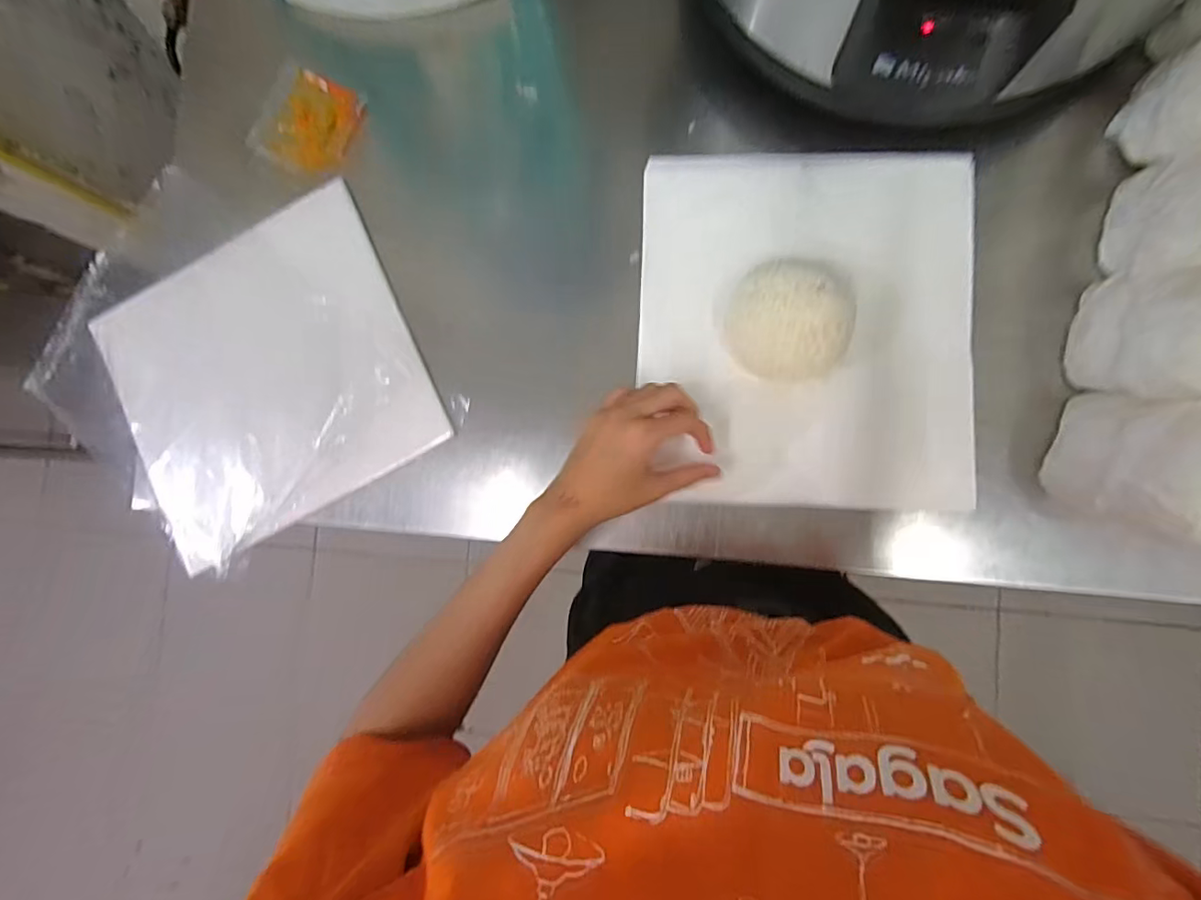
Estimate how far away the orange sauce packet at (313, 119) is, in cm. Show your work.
Endpoints: (329, 80), (285, 169)
Physical size ≈ 9.1 cm
Size in pixels = √((329 - 285)² + (169 - 80)²) = 99 px
Focal length ≈ 550 px
Distance = focal length × physical size / size in pixels = 550 × 9.1 / 99 = 50.6 cm
